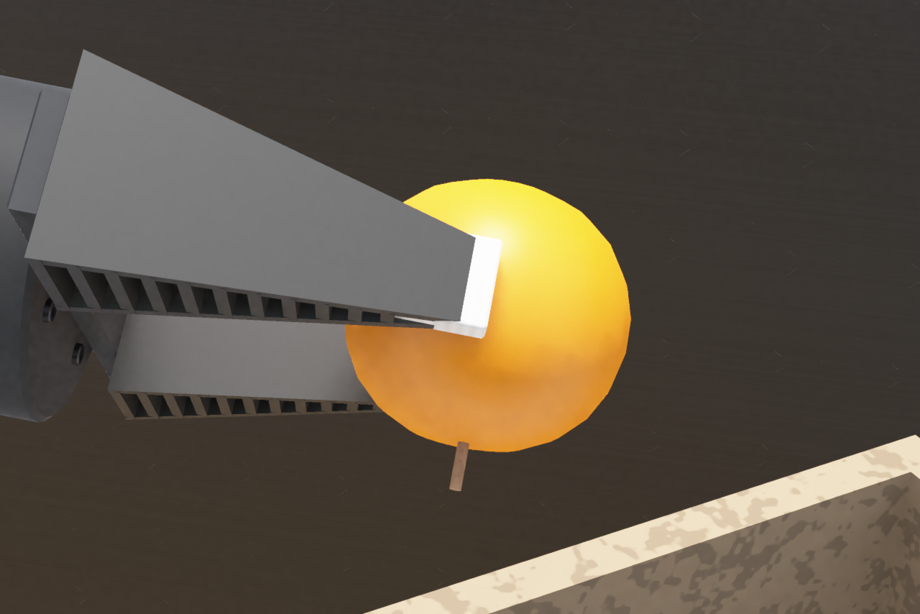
1. Give me the range from the camera to the surface at (165,299). No need to be exact. Tell me briefly.
About 28 centimetres.
2. Depth to the surface at (641,576), please. No need to be exact. Tell me briefly.
18 centimetres, roughly.
3. Which is farther out, the surface at (869,379) or the surface at (177,131)? Tell me briefly.
The farther one is the surface at (869,379).
4. Please verify whether the lens is less than 38 centimetres from the surface at (11,309).
Yes
5. How far away does the surface at (407,244) sit from the point where this was shot? No need to be exact. Tell me briefly.
29 centimetres.
6. Between the surface at (177,131) and the surface at (407,244), what's the distance? No need to be exact. Tell me briefly.
I get 5 centimetres.
7. How far is the surface at (348,323) from where the picture was taken? No need to be exact. Tell me briefly.
I'd estimate 29 centimetres.
